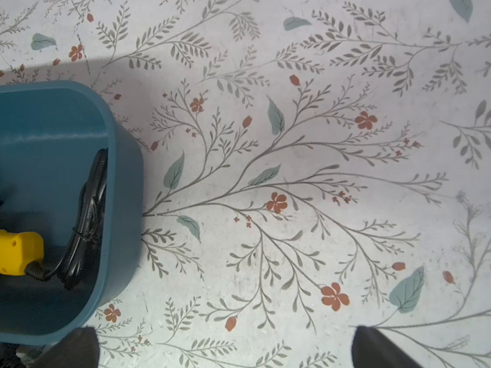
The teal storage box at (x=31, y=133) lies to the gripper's left.
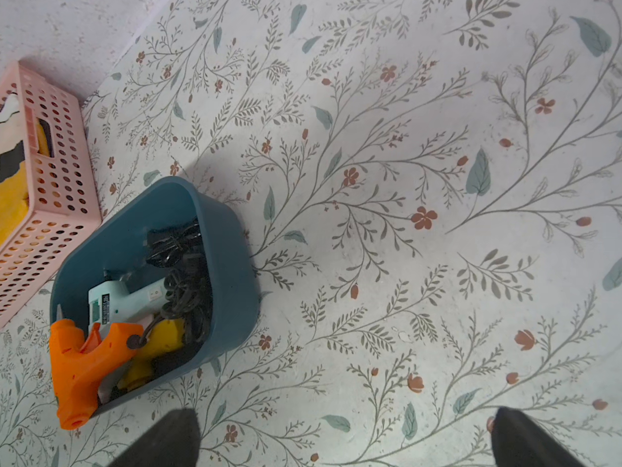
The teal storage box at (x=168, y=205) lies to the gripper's left.
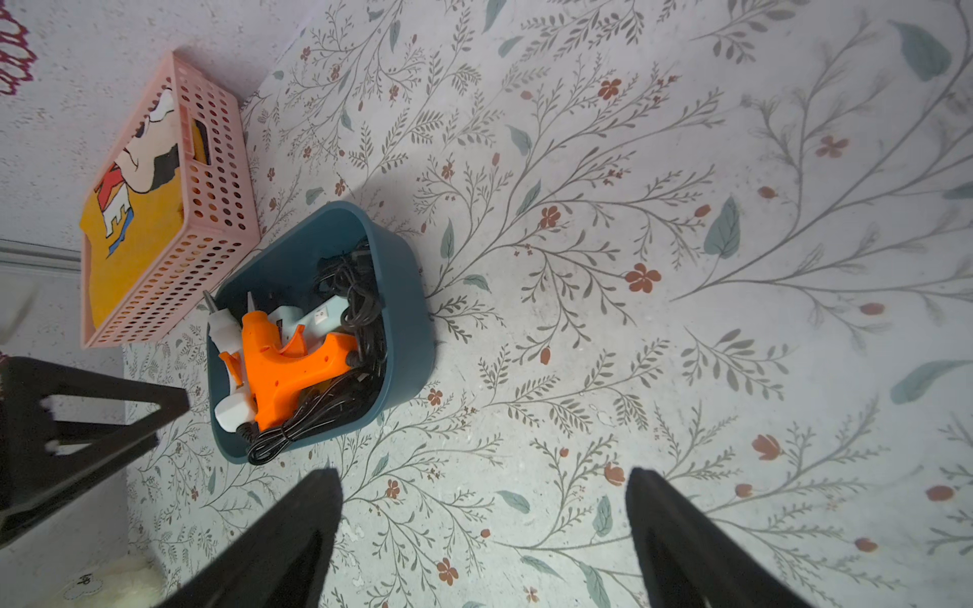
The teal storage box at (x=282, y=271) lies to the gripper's left.
